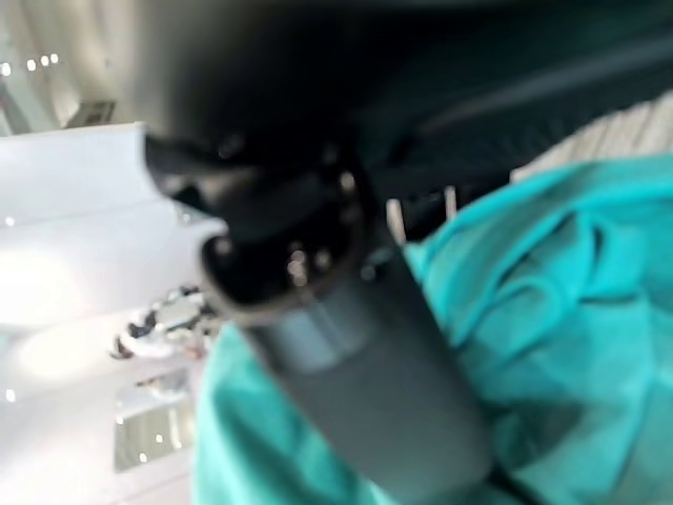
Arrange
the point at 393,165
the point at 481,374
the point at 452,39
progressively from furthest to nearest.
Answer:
the point at 481,374, the point at 393,165, the point at 452,39

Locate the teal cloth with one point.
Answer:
[547, 315]

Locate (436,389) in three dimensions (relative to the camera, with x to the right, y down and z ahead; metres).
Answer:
(0.025, 0.031, 0.078)

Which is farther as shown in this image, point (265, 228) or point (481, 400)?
point (481, 400)

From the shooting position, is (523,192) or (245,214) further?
(523,192)

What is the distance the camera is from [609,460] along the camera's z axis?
9.2 cm

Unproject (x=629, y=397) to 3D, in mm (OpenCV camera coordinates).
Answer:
(87, 40, 94)

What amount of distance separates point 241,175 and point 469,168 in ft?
0.176

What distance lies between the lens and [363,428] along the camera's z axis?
0.077 metres

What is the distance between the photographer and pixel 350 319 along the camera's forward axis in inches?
2.42

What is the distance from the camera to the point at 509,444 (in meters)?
0.103

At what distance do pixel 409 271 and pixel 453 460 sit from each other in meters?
0.060

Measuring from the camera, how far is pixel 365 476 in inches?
3.48

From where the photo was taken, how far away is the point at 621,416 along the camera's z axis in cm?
9.3

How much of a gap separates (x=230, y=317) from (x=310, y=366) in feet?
0.062

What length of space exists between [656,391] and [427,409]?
75 millimetres

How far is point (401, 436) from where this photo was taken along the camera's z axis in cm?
8.1

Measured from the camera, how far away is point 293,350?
0.063 m
